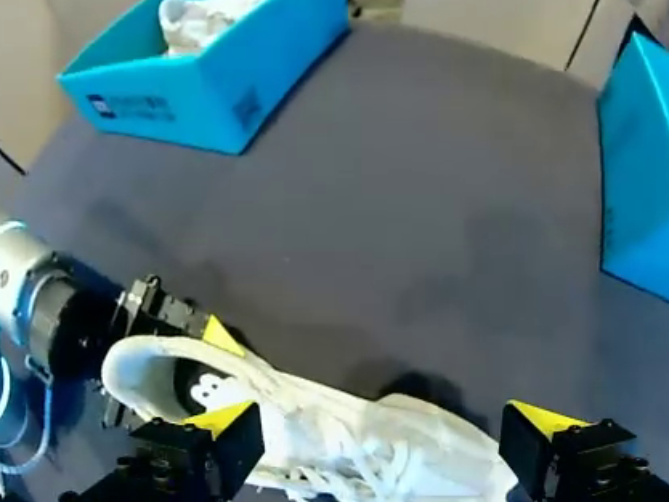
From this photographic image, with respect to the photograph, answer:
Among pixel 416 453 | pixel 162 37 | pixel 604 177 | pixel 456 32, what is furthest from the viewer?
pixel 456 32

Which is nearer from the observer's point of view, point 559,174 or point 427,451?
point 427,451

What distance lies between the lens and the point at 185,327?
0.239 meters

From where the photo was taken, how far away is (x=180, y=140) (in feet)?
1.281

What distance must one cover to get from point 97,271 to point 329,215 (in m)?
0.298

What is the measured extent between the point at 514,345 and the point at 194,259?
31.3 cm

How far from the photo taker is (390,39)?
1.453ft

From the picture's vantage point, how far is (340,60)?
0.429 meters

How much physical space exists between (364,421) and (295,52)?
41.1 cm

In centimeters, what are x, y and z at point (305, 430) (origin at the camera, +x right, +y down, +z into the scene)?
(-1.9, 9.7, 16.7)

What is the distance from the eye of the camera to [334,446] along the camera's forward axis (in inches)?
6.37

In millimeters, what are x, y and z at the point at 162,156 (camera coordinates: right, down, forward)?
(-232, -129, 400)

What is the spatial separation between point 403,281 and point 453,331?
0.060m

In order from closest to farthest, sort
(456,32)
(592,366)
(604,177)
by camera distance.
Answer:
(592,366) < (604,177) < (456,32)

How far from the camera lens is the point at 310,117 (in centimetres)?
38.3

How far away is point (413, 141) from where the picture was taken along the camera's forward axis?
348mm

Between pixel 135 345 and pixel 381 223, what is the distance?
230mm

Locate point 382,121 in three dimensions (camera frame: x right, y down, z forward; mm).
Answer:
(51, -150, 366)

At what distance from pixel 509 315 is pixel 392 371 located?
0.113 m

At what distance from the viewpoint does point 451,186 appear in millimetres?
319

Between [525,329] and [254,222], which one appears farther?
[254,222]

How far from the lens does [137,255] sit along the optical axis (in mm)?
341
